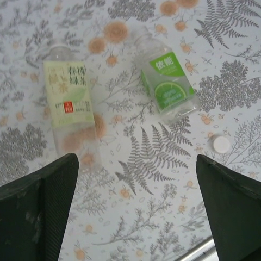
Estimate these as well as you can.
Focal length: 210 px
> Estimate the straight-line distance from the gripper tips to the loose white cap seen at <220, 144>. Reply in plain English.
About 9.6 in straight-line.
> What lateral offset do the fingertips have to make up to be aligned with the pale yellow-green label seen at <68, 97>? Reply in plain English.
3.8 in left or so.
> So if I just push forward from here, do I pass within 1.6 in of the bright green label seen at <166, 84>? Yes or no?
no
